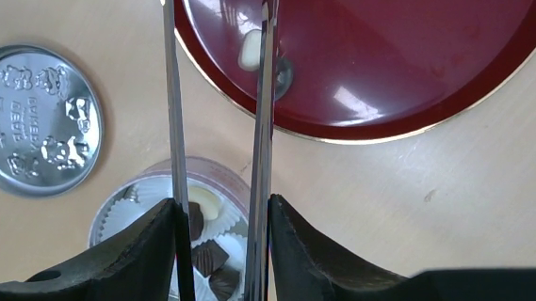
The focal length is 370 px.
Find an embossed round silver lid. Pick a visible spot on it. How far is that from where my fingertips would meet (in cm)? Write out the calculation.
Where the fingertips would meet: at (223, 205), depth ≈ 14.9 cm
Embossed round silver lid: at (30, 120), depth ≈ 33.6 cm
Ahead = object depth − fingertip depth = 33.6 − 14.9 = 18.7 cm
Right of the fingertips ≈ -18.2 cm
Down from the fingertips ≈ -5.2 cm
Distance = √(ahead² + right² + down²) = √(18.7² + (-18.2)² + (-5.2)²) = 26.6 cm
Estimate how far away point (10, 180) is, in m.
0.350
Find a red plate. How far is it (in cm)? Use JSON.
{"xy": [390, 62], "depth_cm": 29.5}
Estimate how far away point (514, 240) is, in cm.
31.4
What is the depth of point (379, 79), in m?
0.298
